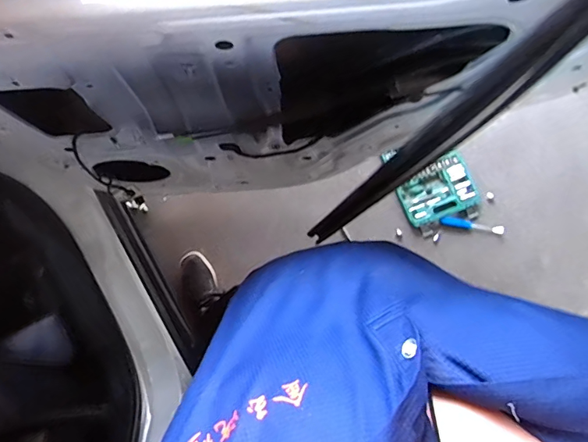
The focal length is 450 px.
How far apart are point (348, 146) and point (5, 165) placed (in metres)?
0.65

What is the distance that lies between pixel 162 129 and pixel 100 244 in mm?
546

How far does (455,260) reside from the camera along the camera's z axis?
4.761 feet

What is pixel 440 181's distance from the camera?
1.46 m

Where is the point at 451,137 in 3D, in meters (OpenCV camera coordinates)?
(0.144, -0.076, 0.410)

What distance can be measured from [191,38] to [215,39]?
2.5 centimetres

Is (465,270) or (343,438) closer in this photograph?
(343,438)

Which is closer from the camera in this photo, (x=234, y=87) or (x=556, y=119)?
(x=234, y=87)

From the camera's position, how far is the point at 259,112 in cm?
65.5

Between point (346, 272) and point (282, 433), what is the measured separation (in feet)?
0.59

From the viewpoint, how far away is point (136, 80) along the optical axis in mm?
559

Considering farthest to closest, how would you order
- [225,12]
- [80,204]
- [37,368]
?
[80,204]
[37,368]
[225,12]

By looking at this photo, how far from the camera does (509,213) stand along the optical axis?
1.45 meters

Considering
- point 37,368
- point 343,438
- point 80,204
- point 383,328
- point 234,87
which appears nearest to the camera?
point 343,438

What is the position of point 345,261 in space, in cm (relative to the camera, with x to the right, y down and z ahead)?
(4.8, 3.7, 42.0)

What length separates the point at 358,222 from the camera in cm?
144.2

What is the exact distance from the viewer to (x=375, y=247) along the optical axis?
0.48 m

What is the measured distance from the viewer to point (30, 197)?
1.02 m

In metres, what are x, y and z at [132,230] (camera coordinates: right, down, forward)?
(-0.428, 0.026, 1.197)

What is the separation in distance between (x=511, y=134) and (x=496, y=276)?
0.46 metres

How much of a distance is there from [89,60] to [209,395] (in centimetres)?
41.1

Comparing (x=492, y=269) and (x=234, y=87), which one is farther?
(x=492, y=269)

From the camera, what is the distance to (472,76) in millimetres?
518
